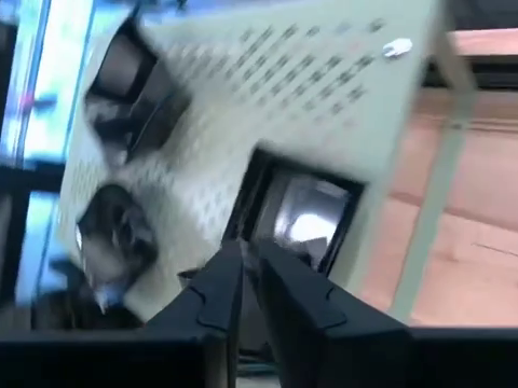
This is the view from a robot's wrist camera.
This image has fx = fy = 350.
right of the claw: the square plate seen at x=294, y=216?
yes
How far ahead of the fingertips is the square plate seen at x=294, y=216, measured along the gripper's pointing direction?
~62 millimetres
